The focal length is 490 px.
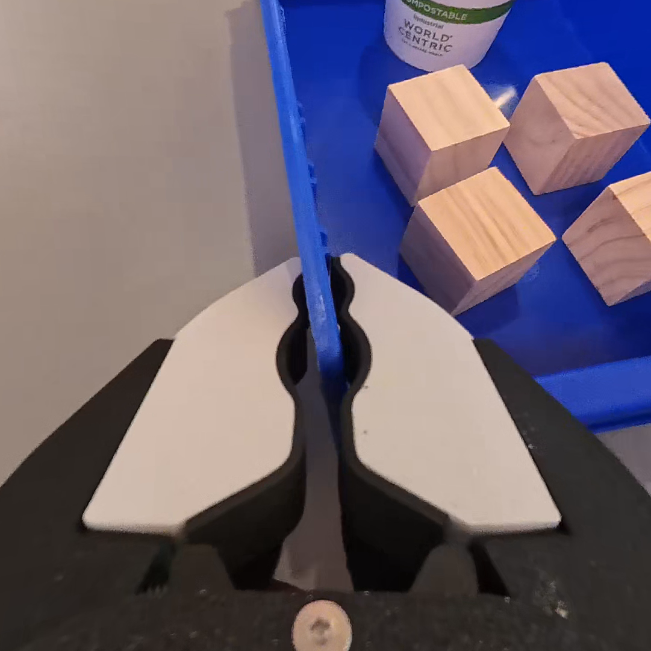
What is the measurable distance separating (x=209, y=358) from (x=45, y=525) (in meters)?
0.035

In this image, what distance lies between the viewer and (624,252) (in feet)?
0.630

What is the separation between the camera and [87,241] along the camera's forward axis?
20.6cm

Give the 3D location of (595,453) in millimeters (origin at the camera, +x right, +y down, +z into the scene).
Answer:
(40, 19, 73)

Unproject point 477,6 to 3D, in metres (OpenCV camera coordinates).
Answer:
(0.072, -0.152, 0.220)

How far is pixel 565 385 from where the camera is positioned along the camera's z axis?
0.451ft

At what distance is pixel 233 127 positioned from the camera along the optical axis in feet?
0.782

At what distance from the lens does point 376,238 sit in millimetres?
218

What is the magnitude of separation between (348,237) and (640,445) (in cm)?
14.9

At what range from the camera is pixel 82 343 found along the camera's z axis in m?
0.190

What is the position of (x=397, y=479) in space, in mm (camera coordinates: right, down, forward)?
(10, 21, 70)

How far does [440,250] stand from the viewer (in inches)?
7.13

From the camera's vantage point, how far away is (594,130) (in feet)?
0.652

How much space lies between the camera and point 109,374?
0.187 m
